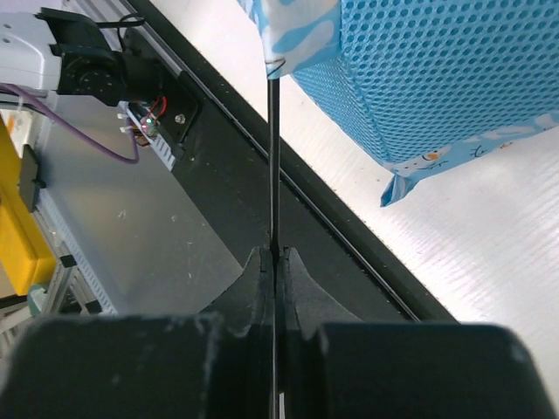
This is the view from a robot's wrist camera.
Assess if the point at (290, 396) is at a larger distance from the camera than the point at (84, 340). Yes
What distance separates the point at (225, 210) from the camera? Round it. Reply in plain English. Roughly 0.45 m.
does the camera sit more than 0.1 m from the worktop at (489, 263) Yes
Is the point at (232, 116) at a shallower depth than the point at (309, 135)? No
What distance is there between the point at (309, 135) and the worktop at (489, 263)? Round it. Reply in plain English. About 0.21 m.
Where along the depth axis is the point at (393, 226), counting from the camera? Round it. Reply in plain English. 0.33 m.
Measure the point at (393, 226) to the point at (225, 210), straight line. Round it. Reply in plain English. Around 0.22 m.
What's the depth of the point at (459, 212) in this frame? Round it. Reply in plain English. I'd estimate 0.30 m.
